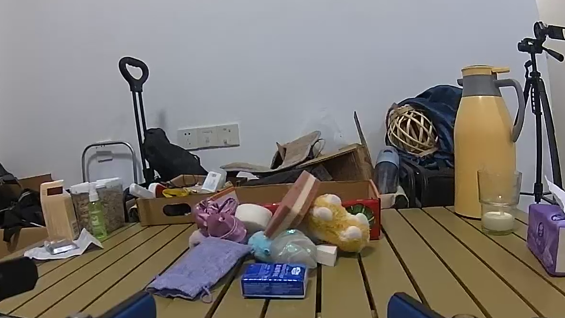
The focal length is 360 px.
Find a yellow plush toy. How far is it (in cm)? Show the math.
Pixel: (337, 227)
Edge pixels: (310, 207), (366, 245)
Span in pixels = sqrt((366 - 310)**2 + (245 - 207)**2) = 68 px
True span ~ 10.0 cm
Depth = focal length * true span / span in pixels = 360 * 10.0 / 68 = 52.9 cm
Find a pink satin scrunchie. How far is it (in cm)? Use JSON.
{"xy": [205, 210], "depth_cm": 57.4}
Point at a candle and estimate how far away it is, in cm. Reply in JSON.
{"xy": [499, 208], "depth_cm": 52.2}
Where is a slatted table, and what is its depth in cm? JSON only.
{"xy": [440, 268], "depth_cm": 43.6}
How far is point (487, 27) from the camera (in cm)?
113.3
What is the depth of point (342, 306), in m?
0.372
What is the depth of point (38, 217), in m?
1.022
